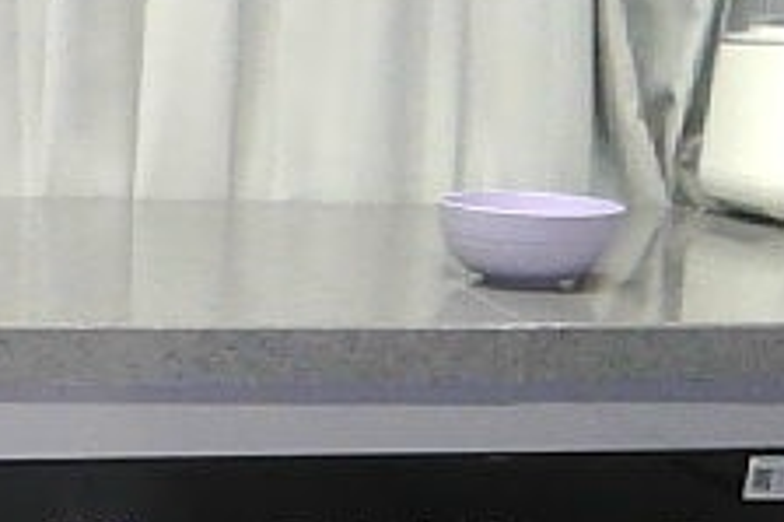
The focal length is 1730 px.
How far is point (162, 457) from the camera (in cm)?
107.3
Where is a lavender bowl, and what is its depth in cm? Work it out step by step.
Location: (526, 239)
Edges: (446, 238), (610, 238)
Size in the image = 610 - 446 = 164 px
Actual size ≈ 11.5 cm
Distance = focal length · actual size / size in the image = 1730 · 11.5 / 164 = 121.3 cm
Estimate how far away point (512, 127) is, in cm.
165.9
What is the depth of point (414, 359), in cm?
107.1
